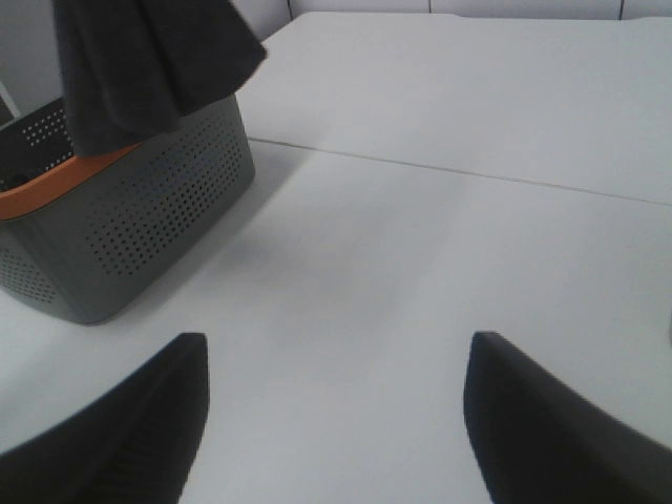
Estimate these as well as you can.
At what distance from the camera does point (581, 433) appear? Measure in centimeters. about 7.8 cm
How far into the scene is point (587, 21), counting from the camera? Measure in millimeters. about 1049 mm
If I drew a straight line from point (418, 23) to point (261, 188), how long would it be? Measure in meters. about 0.656 m
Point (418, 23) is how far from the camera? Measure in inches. about 47.3 in
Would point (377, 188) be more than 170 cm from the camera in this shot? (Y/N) N
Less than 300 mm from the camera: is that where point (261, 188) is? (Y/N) N
